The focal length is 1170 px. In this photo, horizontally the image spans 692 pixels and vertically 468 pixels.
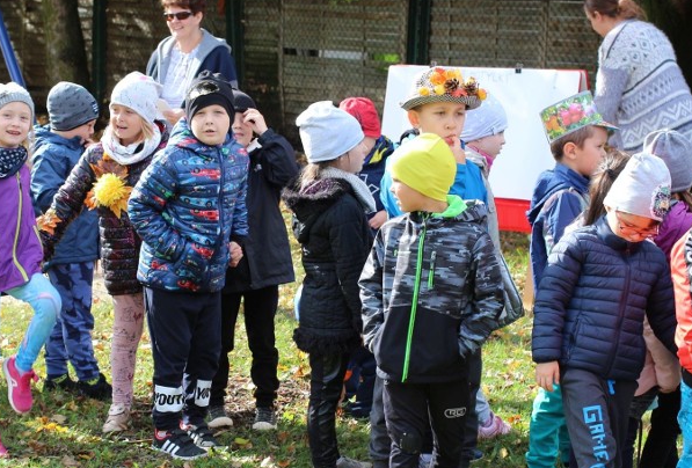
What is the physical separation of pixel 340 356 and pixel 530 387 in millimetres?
2102

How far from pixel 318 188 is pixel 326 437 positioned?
46.9 inches

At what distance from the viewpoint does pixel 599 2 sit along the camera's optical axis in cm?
732

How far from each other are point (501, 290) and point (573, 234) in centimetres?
37

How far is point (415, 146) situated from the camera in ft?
15.4

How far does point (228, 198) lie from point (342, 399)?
158cm

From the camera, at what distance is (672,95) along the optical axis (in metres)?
7.29

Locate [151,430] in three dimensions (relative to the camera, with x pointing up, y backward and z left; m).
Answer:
(-1.08, -6.34, 1.07)

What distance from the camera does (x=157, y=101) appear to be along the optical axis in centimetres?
628

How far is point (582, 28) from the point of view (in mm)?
15157

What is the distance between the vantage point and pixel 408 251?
470 cm

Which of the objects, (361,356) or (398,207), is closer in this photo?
(398,207)

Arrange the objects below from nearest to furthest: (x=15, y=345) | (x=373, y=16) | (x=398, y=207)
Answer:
(x=398, y=207) < (x=15, y=345) < (x=373, y=16)

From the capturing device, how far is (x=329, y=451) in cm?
555

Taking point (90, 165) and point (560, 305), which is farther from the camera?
point (90, 165)

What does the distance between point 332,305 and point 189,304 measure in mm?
789

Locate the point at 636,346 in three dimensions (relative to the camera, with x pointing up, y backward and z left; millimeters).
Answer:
(-449, -4677, -1154)

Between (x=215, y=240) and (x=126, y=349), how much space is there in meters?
0.97

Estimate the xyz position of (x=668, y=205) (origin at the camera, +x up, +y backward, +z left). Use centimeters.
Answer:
(11, -459, -125)

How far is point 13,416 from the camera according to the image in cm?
654

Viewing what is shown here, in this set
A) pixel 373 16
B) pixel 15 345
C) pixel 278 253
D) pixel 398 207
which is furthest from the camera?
pixel 373 16

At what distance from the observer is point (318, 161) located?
5.44 metres

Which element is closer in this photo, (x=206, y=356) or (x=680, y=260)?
(x=680, y=260)
